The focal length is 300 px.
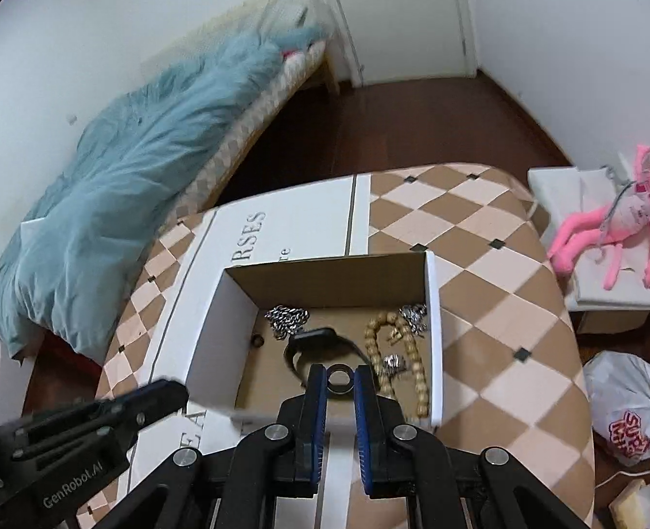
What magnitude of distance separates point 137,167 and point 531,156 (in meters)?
1.369

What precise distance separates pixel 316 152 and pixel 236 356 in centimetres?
131.6

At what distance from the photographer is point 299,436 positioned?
77 millimetres

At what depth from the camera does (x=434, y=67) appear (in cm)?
173.5

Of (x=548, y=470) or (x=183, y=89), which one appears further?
(x=183, y=89)

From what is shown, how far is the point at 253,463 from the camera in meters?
0.062

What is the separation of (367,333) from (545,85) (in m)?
1.340

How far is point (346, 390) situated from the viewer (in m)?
0.211

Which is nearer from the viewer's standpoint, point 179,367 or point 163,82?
point 179,367

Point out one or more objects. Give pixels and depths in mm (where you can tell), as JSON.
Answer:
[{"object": "open box", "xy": [431, 335], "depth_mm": 168}, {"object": "dark ring", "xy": [340, 379]}]

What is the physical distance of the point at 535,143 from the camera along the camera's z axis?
105.5cm

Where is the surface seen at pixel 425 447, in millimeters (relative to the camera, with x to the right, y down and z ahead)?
(27, 49, 66)

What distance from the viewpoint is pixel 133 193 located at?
43.8cm

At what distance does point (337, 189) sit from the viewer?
39.9 centimetres

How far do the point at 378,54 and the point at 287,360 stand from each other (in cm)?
223.1

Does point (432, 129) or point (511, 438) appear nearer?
point (511, 438)

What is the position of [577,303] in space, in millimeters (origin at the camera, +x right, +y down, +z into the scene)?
(485, 59, 420)

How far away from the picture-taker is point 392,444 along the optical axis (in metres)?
0.071
